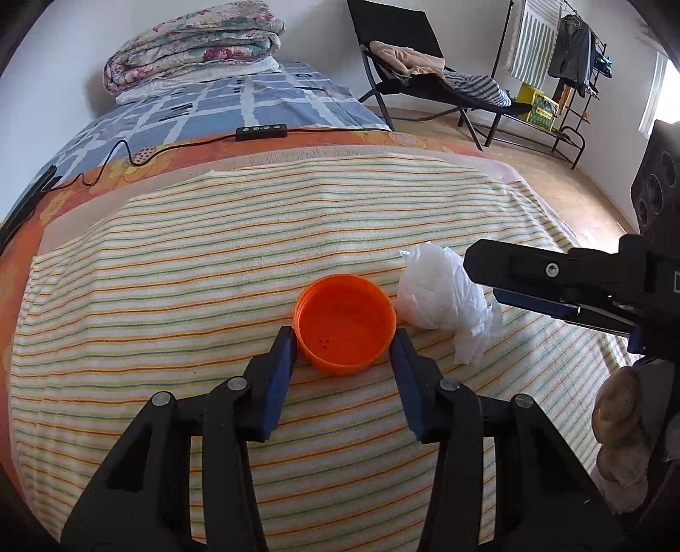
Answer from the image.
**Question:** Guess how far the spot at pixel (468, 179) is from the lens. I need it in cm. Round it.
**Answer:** 25 centimeters

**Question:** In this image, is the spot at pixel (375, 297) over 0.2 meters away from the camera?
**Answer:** Nope

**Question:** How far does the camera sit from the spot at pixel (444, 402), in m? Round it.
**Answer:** 0.07 meters

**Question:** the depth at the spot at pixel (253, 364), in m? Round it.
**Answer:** 0.09 meters

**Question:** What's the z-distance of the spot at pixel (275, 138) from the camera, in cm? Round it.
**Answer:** 30 centimeters

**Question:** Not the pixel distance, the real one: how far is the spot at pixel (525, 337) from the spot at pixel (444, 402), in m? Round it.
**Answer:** 0.12 meters

